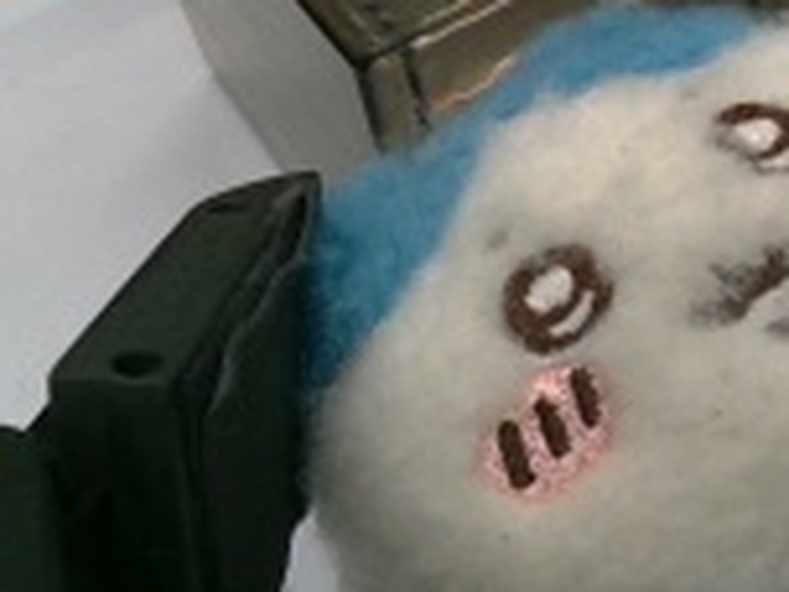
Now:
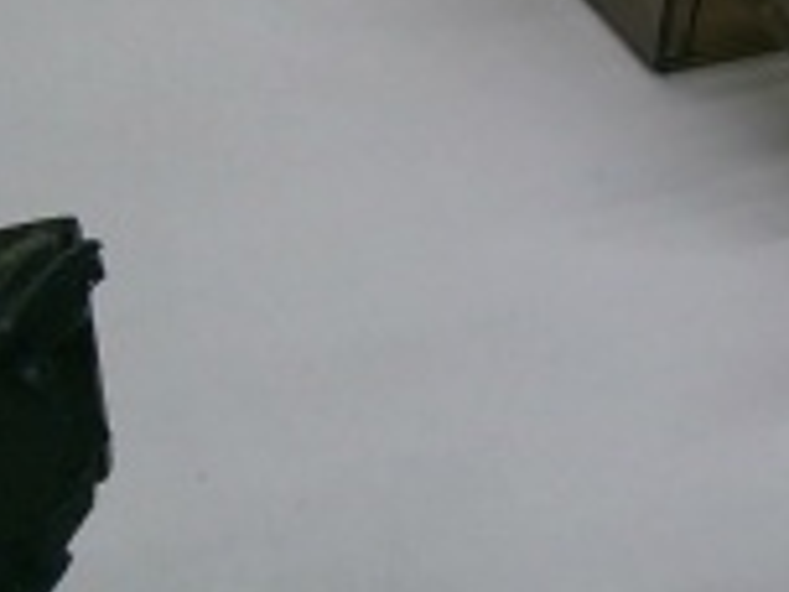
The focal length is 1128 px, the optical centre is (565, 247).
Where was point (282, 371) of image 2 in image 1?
out of view
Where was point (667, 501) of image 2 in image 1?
out of view
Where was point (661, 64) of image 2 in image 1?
hidden
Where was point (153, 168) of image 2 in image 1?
out of view
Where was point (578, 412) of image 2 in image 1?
out of view
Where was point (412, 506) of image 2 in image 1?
out of view
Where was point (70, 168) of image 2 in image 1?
out of view
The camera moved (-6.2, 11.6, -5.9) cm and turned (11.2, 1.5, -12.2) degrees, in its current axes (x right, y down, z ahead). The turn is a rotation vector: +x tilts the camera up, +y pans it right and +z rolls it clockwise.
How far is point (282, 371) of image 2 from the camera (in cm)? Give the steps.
Match in image 1: out of view, so can't triangulate
Depth ~ 20.1 cm
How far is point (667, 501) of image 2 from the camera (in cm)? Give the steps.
Match in image 1: out of view, so can't triangulate
Depth ~ 18.8 cm
